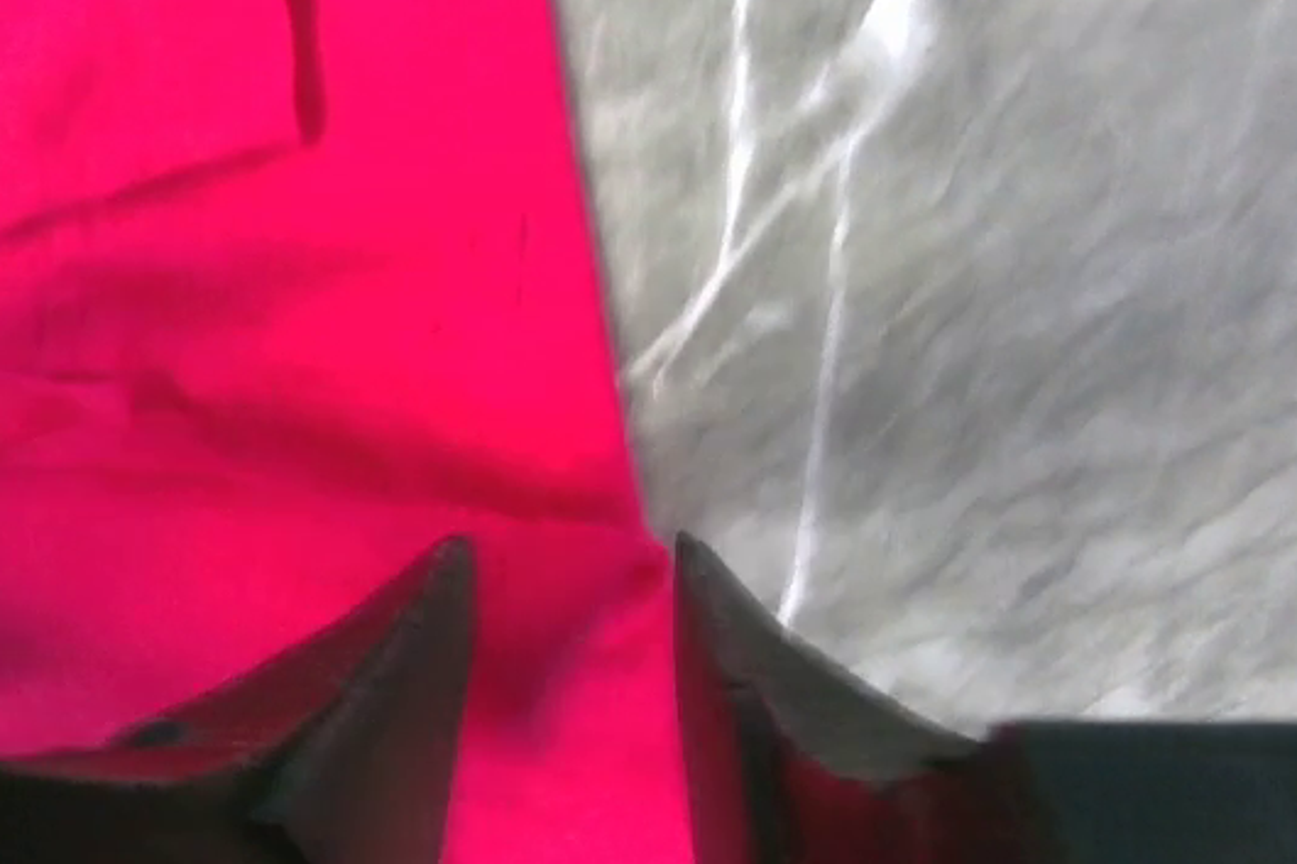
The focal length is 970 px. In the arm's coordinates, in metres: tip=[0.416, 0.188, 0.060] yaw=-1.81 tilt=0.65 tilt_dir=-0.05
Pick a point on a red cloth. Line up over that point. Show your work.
Red cloth: pixel (201, 307)
Going straight down, the gripper lands at: (612, 487)
Gap right in the picture ≈ -0.081 m
Gap up in the picture ≈ 0.035 m
Picture right, in the arm's axes = (cos(yaw), sin(yaw)) = (cos(-1.81), sin(-1.81)) = (-0.237, -0.972)
Picture up, in the arm's axes = (-sin(yaw), cos(yaw)) = (0.972, -0.237)
Move = gap right · picture right + gap up · picture up = -0.081 · (-0.237, -0.972) + 0.035 · (0.972, -0.237) = (0.053, 0.070) m
New position = tip + move = (0.416, 0.188) + (0.053, 0.070) = (0.469, 0.258) m
Distance to move = √(0.053² + 0.070²) = 0.088 m
Lined up to begin with (within 0.02 m)? 0.088 ≥ 0.02, so no
